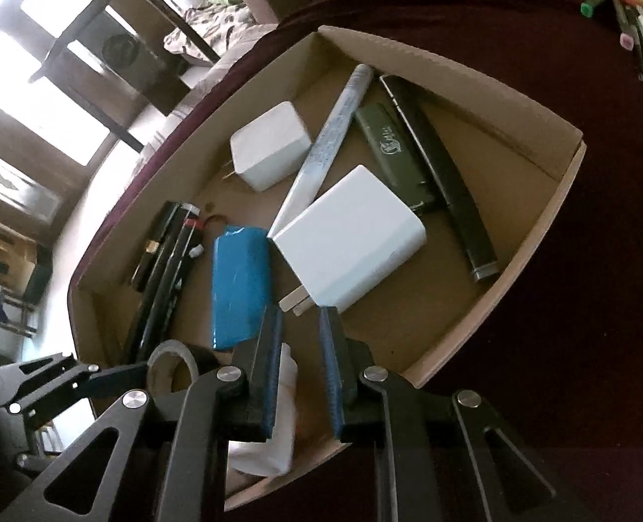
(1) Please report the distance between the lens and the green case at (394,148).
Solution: 0.156 metres
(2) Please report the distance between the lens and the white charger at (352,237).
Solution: 0.132 metres
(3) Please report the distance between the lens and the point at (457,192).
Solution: 0.132 metres
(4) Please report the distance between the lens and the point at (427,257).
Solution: 0.143 metres
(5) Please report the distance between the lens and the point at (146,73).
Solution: 0.648 metres
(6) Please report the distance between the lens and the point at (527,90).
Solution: 0.147 metres
